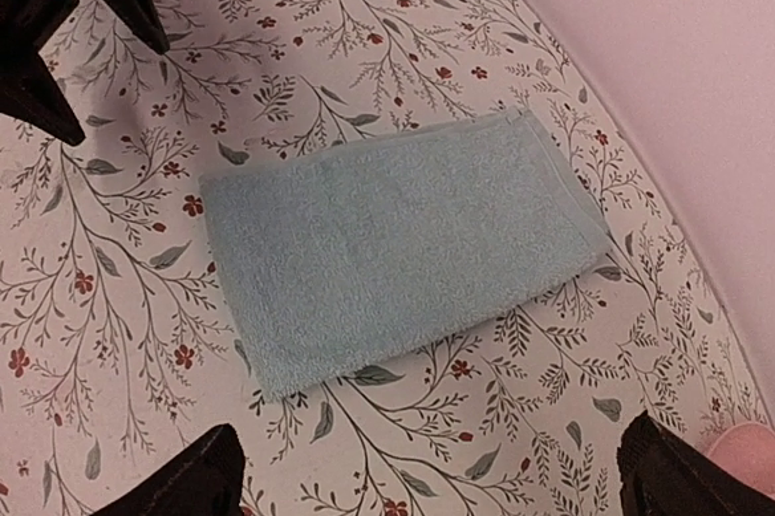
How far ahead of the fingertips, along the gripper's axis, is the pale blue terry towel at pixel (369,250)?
21.4 cm
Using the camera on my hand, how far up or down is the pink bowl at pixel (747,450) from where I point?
down by 25.5 cm
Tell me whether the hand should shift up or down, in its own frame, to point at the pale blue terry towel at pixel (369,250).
down
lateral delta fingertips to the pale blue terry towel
left by 4.0 cm
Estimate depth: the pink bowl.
32.7 cm
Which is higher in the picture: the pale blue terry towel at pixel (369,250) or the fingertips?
the pale blue terry towel at pixel (369,250)
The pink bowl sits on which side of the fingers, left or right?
right
